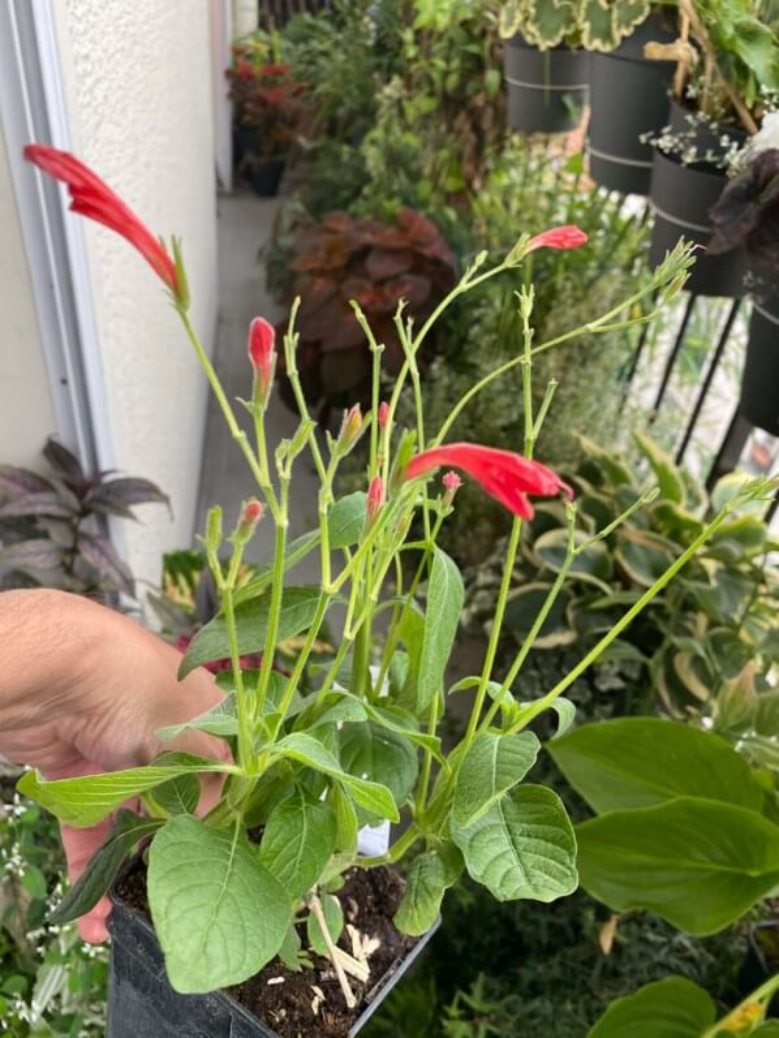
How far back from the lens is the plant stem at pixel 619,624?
63.2 centimeters
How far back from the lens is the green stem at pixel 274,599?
58.0 centimeters
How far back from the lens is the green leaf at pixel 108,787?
60.0 centimeters
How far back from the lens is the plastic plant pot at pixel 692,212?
119.6 centimeters
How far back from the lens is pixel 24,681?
71.9 centimeters
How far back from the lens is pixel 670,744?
104.6 centimeters
